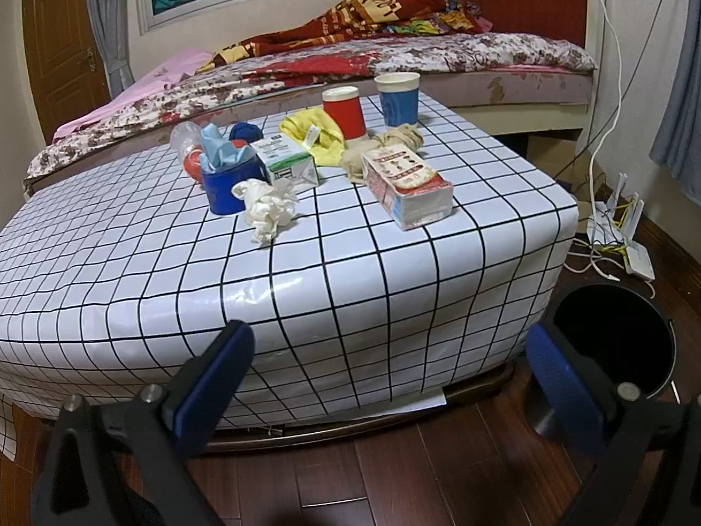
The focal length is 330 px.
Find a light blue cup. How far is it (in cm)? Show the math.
Position in the image: (398, 88)
Opposite edges: (380, 101), (418, 96)
Span in pixels = √((418 − 380)² + (101 − 96)²) = 38 px
True span ≈ 5.5 cm
Distance from the camera = focal length × true span / span in pixels = 330 × 5.5 / 38 = 47.8 cm
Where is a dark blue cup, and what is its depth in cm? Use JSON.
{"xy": [216, 184], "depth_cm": 32.0}
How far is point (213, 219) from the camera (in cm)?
33.3
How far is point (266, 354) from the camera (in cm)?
26.3
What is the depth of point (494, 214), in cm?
29.2
